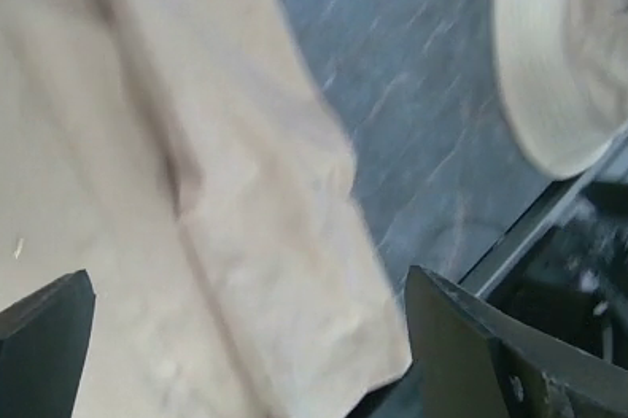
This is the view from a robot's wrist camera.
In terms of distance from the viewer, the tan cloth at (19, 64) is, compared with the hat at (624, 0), closer.
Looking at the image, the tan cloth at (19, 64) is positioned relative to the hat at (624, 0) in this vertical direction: down.
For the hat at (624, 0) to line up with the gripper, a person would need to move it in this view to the left.
